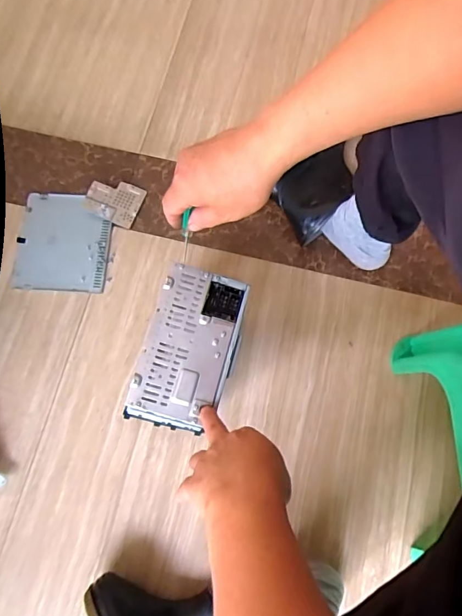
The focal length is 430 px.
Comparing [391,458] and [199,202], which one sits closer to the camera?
[199,202]

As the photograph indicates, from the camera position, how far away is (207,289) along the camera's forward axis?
0.52m

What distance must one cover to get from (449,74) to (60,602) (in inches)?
29.58

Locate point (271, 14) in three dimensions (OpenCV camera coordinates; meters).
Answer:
(0.082, -0.592, 0.863)

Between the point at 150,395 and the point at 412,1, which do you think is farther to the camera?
the point at 150,395

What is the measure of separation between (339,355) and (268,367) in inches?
4.62

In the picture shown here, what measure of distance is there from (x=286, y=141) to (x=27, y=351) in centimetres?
56.1

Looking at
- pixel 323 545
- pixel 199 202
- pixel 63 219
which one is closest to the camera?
pixel 199 202

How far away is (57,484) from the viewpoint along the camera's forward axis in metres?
0.64

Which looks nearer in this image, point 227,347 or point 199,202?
point 199,202

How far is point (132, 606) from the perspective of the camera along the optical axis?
572 millimetres

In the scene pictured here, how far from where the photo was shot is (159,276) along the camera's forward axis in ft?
2.38

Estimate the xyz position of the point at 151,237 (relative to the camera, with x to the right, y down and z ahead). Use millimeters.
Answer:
(-138, -121, 744)

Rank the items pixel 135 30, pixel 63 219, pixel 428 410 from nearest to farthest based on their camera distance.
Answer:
pixel 428 410 < pixel 63 219 < pixel 135 30

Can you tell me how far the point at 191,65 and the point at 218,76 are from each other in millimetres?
57

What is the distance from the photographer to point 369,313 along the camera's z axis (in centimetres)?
71.4

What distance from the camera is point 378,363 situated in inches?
27.39

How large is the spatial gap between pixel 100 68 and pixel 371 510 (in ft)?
2.99

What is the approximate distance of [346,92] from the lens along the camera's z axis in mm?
294

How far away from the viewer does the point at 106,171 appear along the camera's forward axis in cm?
78.0

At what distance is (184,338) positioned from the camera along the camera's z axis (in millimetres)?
505

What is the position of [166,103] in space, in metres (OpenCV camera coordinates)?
(-0.123, -0.389, 0.819)

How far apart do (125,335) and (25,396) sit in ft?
0.60
